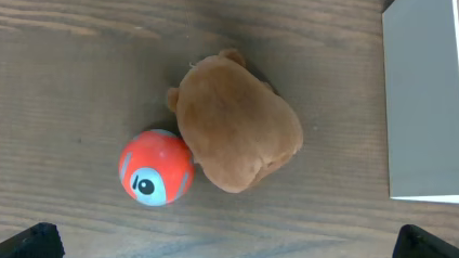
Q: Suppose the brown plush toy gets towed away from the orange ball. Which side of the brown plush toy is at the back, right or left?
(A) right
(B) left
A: B
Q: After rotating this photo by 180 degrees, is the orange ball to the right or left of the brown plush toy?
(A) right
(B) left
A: A
